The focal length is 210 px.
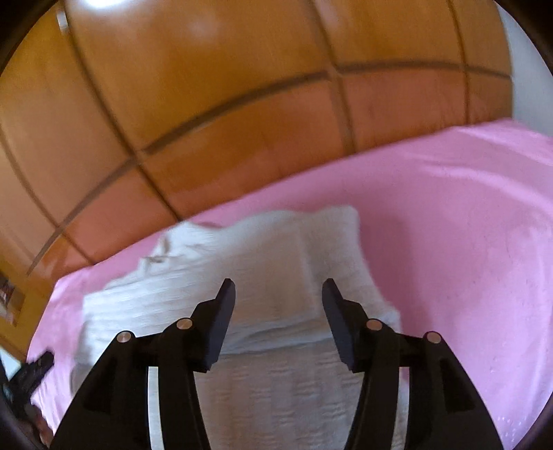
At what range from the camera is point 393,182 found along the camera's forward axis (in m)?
0.27

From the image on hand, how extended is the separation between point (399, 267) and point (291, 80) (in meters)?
0.30

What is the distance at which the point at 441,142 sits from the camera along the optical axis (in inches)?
11.66

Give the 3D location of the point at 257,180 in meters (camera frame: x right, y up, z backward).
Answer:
(-0.033, 0.097, -0.391)

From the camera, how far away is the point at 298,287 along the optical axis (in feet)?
0.55

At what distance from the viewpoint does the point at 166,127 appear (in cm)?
29.5

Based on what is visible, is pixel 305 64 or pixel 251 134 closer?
pixel 305 64

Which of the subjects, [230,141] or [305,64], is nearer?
[305,64]

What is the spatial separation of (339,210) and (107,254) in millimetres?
599

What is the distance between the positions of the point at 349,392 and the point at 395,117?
429mm

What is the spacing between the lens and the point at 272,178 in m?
0.39

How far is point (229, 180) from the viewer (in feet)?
1.26

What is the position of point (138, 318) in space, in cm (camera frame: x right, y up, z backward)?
(-16.9, -10.7, -21.0)

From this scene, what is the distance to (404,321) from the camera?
138mm

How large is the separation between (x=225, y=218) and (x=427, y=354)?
1.085 ft

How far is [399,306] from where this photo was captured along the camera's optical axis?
0.15 metres

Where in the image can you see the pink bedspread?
(467, 225)

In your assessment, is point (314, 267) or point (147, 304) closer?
point (314, 267)
